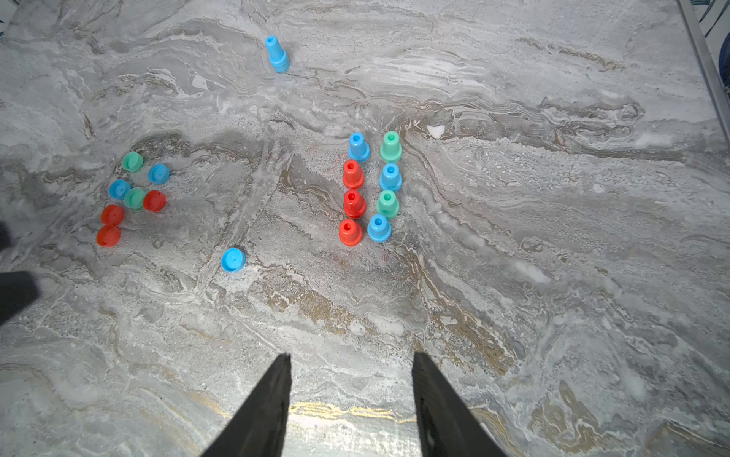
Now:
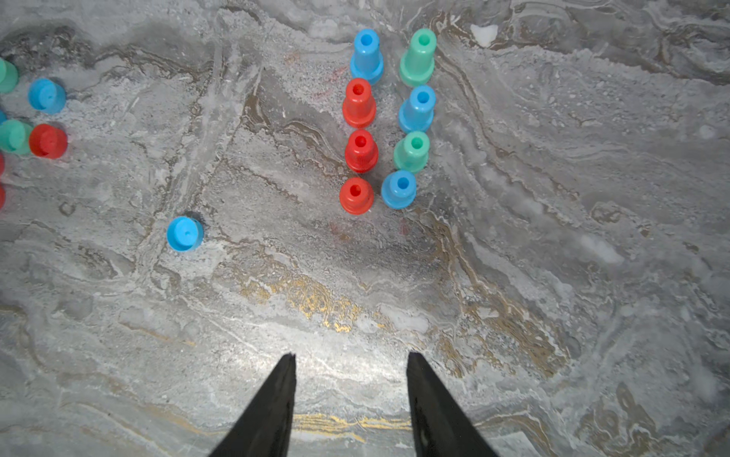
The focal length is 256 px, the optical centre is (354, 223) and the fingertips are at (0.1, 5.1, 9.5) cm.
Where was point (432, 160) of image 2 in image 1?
[403, 209]
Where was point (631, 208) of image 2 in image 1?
[550, 242]
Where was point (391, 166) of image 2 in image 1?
[375, 214]
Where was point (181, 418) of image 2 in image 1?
[214, 403]
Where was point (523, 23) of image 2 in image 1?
[461, 124]
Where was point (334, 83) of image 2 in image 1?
[338, 162]
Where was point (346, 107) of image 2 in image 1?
[345, 177]
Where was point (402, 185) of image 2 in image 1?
[377, 223]
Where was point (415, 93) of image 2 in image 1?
[386, 167]
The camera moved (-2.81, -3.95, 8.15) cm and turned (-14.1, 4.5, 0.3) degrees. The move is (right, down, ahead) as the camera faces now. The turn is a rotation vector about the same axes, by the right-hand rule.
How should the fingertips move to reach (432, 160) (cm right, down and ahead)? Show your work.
Match in image 1: (403, 209)
Lens distortion: small
With the camera's turn undone = (403, 209) rotated by (14.1, -4.5, -0.3) degrees = (384, 144)
Disparity in x = 384 - 432 = -48 px
Pixels from centre = 384 - 354 = 30 px
Depth = (focal length * move right - pixels from centre * move ahead) / disparity = (256 * (-2.81) - 30 * 8.15) / (-48) = (-719.36 - 244.5) / (-48) = -963.86 / (-48) = 20.1 cm
Right of the camera ≈ 6.1 cm
Down from the camera ≈ -4.6 cm
Offset = (right, down, depth) - fingertips = (6.1, -4.6, 20.1) - (0.1, 5.1, 9.5) = (6.0, -9.7, 10.6) cm
Between the fingers? no
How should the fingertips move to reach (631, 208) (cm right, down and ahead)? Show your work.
Match in image 1: (550, 242)
Lens distortion: small
With the camera's turn undone = (550, 242) rotated by (14.1, -4.5, -0.3) degrees = (522, 178)
Disparity in x = 522 - 631 = -109 px
Pixels from centre = 522 - 354 = 168 px
Depth = (focal length * move right - pixels from centre * move ahead) / disparity = (256 * (-2.81) - 168 * 8.15) / (-109) = (-719.36 - 1369.2) / (-109) = -2088.56 / (-109) = 19.2 cm
Right of the camera ≈ 20.9 cm
Down from the camera ≈ -1.0 cm
Offset = (right, down, depth) - fingertips = (20.9, -1.0, 19.2) - (0.1, 5.1, 9.5) = (20.8, -6.1, 9.7) cm
Between the fingers? no
